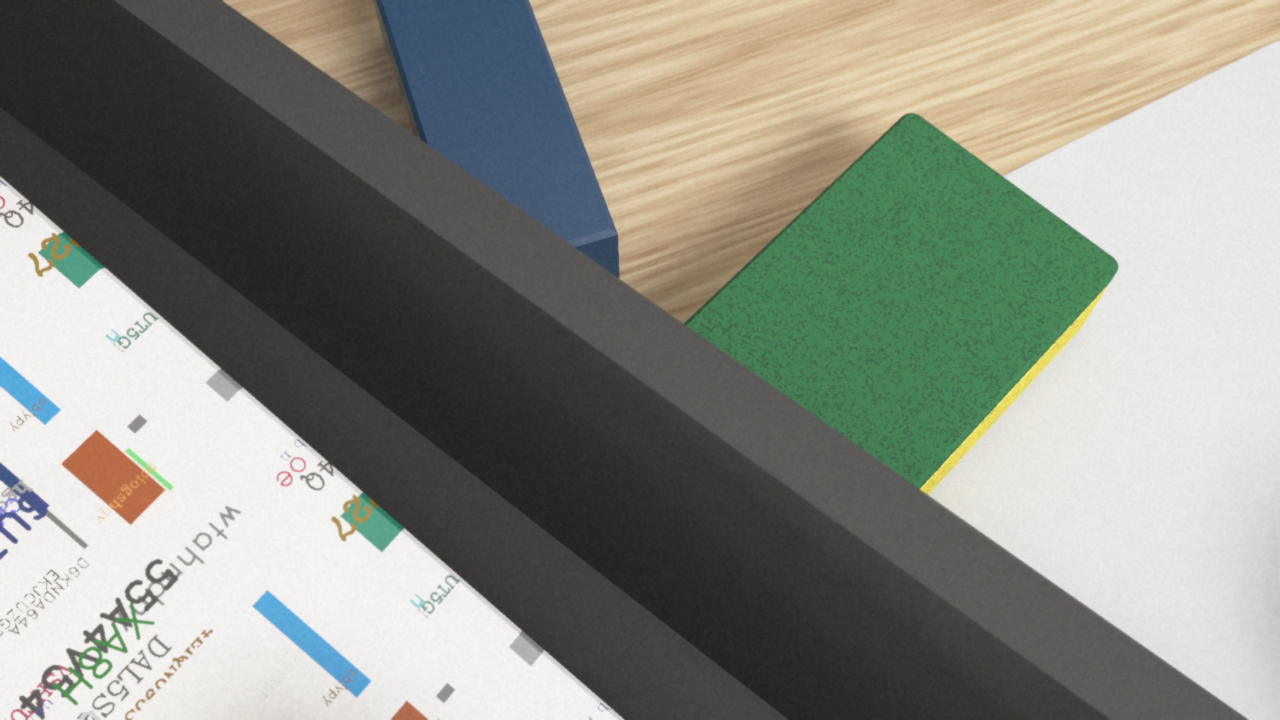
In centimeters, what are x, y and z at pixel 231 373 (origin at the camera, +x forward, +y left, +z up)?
(31.9, 9.4, -0.3)

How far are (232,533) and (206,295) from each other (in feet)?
0.433

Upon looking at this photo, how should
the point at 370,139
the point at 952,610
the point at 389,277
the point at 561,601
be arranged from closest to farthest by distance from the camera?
the point at 952,610 < the point at 370,139 < the point at 389,277 < the point at 561,601

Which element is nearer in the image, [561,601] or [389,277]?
[389,277]

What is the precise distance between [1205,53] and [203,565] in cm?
28.4

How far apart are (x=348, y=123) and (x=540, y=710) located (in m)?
0.093

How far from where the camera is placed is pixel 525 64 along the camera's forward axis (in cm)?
31.2

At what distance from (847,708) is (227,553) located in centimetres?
11.2

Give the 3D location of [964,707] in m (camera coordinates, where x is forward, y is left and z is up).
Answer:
(0.204, -0.048, -0.051)

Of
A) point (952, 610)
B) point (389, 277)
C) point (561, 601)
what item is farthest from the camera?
point (561, 601)

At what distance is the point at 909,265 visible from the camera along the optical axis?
30.0 centimetres

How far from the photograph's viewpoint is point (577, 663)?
0.290m

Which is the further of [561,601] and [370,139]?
[561,601]

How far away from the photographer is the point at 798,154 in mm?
348

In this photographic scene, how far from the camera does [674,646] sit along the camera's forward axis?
0.957 ft

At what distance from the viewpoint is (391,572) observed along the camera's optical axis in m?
0.213

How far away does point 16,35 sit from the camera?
0.917 feet

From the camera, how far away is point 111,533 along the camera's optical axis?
0.675 feet

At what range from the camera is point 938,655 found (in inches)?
7.63

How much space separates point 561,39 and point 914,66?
0.302 ft

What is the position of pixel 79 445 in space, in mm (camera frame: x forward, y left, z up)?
(208, 84, -13)

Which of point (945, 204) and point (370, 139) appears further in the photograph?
point (945, 204)

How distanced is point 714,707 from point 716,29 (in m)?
0.177
